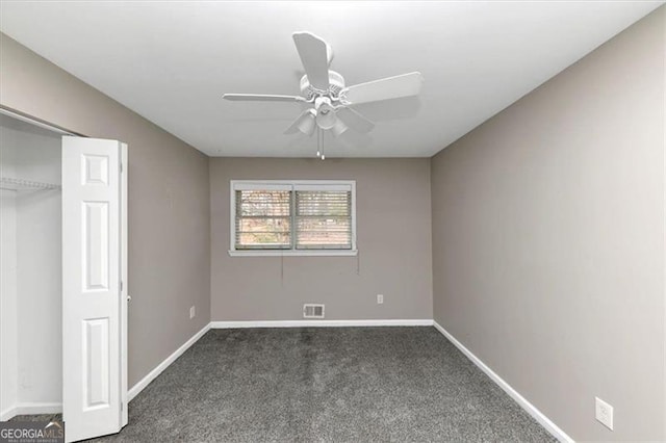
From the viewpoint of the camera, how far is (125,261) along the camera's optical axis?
2.10m

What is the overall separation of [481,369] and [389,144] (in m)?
2.57

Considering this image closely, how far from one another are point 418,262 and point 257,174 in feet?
8.65

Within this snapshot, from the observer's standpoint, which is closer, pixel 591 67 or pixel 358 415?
pixel 591 67

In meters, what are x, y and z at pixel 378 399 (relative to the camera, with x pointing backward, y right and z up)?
(-2.39, 0.37, -1.46)

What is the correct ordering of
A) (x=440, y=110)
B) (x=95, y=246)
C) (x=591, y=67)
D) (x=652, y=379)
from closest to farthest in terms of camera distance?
(x=652, y=379) < (x=591, y=67) < (x=95, y=246) < (x=440, y=110)

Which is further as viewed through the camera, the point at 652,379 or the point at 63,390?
the point at 63,390

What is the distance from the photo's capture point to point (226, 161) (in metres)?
4.15

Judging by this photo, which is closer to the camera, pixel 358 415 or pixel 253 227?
pixel 358 415

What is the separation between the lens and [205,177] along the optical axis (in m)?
4.01

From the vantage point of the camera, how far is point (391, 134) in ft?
10.2

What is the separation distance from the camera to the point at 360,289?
13.8ft

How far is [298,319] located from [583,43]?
12.9ft

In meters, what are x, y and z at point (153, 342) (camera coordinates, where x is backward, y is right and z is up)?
(-2.79, -1.71, -1.15)

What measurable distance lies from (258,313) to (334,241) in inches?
58.2

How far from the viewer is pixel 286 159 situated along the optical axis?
417 cm

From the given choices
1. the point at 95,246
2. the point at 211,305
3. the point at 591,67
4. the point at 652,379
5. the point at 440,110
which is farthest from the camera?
the point at 211,305

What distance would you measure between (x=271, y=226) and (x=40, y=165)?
2456mm

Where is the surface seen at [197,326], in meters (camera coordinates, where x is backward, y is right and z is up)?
(-3.71, -1.72, -1.32)

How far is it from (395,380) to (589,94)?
2578mm

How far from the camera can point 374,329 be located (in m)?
4.04

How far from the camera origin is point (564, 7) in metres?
1.33

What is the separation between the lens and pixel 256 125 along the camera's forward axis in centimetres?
282
